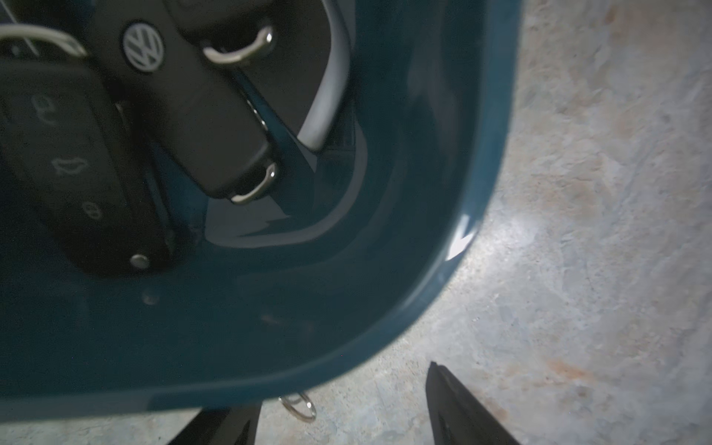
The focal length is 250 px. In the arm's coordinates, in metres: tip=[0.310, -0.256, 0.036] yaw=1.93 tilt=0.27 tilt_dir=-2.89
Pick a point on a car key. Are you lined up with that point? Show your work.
Car key: at (72, 162)
Spot straight below the gripper: (345, 339)
Offset right in the picture ≈ -0.075 m
Offset up in the picture ≈ 0.073 m
Picture right, in the arm's axes = (cos(yaw), sin(yaw)) = (cos(1.93), sin(1.93)) = (-0.352, 0.936)
Picture up, in the arm's axes = (-sin(yaw), cos(yaw)) = (-0.936, -0.352)
Move = offset right · picture right + offset up · picture up = -0.075 · (-0.352, 0.936) + 0.073 · (-0.936, -0.352) = (-0.042, -0.096) m
New position = tip + move = (0.310, -0.256) + (-0.042, -0.096) = (0.268, -0.352) m
Length of the move = √((-0.042)² + (-0.096)²) = 0.105 m
Lined up (within 0.02 m)? 0.105 ≥ 0.02, so no
